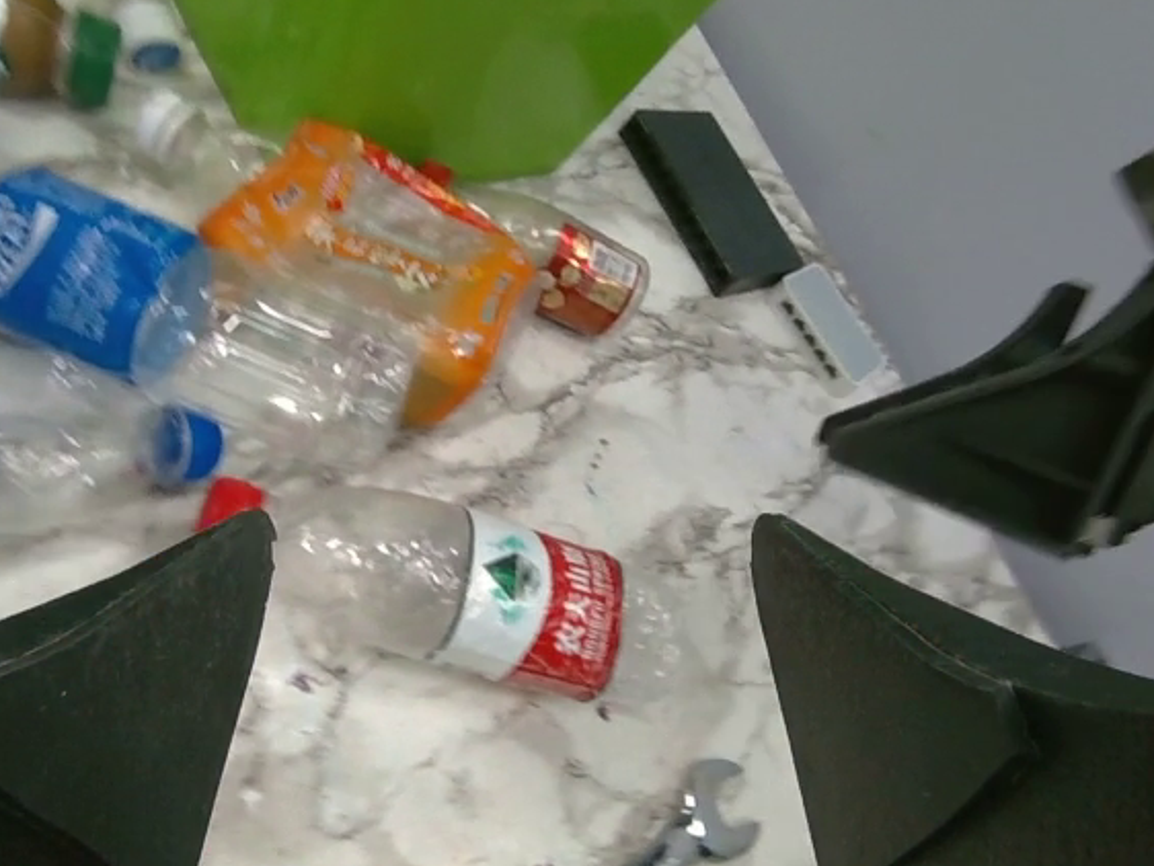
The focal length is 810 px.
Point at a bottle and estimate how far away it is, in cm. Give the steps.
Location: (409, 575)
Opposite edges: (459, 667), (491, 516)
Size in pixels = √((491 − 459)² + (667 − 516)²) = 154 px
Actual size ≈ 6.4 cm
Depth = focal length × actual size / size in pixels = 810 × 6.4 / 154 = 33.7 cm
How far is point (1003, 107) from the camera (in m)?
0.65
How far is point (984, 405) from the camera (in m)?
0.27
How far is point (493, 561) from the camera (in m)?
0.34
